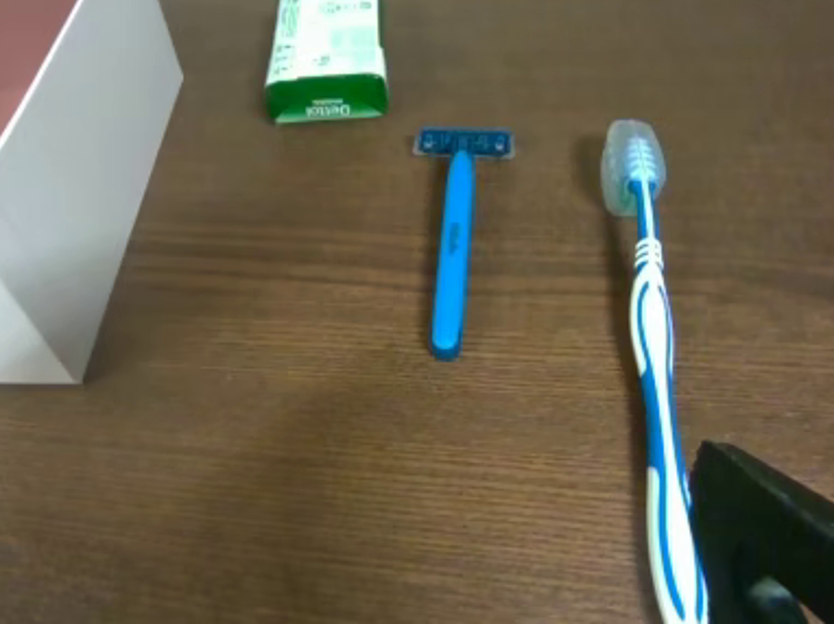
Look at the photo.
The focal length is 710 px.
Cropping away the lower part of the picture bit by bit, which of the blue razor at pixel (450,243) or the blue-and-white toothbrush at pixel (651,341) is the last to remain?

The blue razor

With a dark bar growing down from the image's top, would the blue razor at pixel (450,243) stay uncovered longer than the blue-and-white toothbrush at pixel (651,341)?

No

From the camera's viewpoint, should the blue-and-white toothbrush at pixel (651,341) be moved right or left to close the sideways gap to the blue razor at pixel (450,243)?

Left

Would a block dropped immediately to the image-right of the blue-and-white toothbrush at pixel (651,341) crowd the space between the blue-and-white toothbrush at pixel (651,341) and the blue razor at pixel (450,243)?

No

